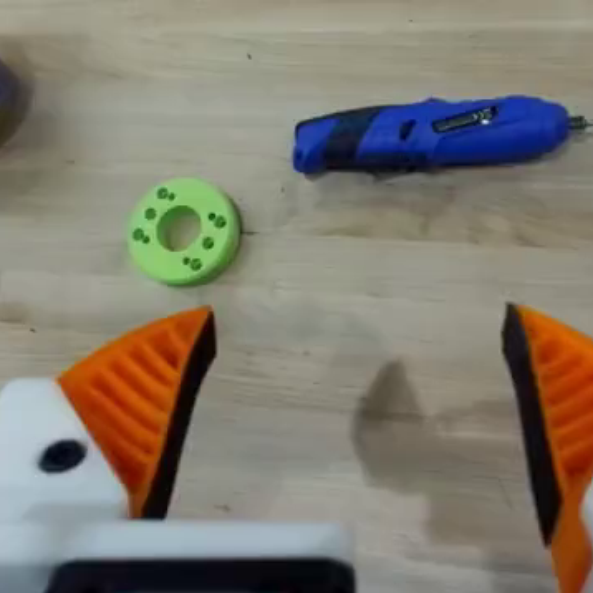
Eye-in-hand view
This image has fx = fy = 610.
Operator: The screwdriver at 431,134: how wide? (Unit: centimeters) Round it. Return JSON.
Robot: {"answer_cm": 5}
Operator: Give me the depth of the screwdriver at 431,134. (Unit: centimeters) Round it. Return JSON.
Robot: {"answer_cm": 44}
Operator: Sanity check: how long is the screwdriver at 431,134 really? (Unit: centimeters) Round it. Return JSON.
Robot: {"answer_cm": 22}
